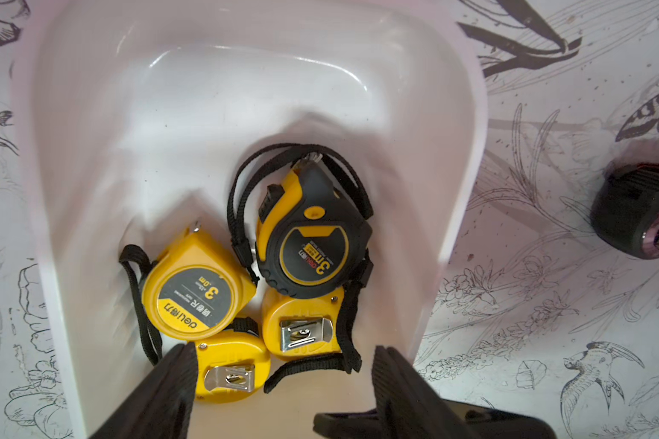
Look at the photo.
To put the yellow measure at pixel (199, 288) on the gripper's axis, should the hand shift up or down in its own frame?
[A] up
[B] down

B

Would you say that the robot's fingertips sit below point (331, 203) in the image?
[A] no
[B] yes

B

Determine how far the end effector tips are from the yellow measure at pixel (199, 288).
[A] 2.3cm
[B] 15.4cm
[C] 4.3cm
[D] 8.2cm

D

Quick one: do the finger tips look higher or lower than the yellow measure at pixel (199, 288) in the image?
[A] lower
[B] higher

A

